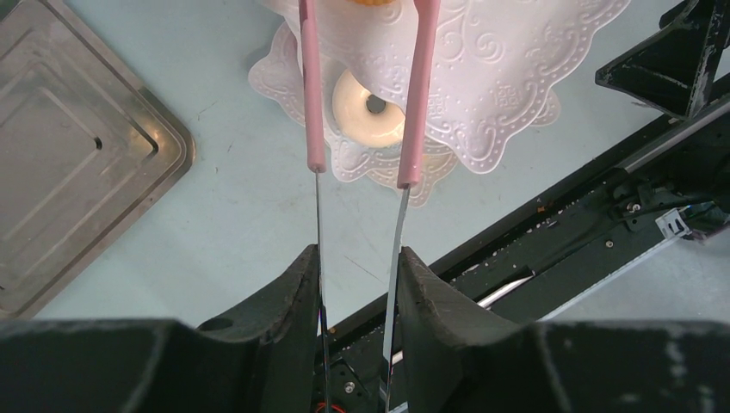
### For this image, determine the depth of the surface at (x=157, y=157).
approximately 43.1 cm

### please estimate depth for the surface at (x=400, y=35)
approximately 18.2 cm

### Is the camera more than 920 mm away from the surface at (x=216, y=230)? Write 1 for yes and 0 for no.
0

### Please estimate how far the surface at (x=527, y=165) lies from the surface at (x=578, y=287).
approximately 18.5 cm

